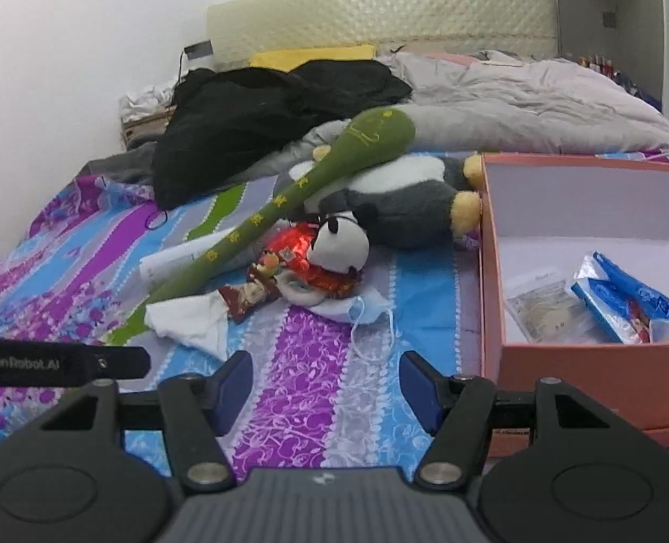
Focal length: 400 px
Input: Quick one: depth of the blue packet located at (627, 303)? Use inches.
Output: about 12.2 in
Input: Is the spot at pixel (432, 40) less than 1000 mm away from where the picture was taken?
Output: nope
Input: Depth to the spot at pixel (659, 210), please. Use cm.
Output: about 40.6 cm
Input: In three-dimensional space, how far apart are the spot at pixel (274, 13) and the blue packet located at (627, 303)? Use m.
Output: about 1.996 m
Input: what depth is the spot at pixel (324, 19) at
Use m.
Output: about 1.676 m
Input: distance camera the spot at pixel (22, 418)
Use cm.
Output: about 31.3 cm
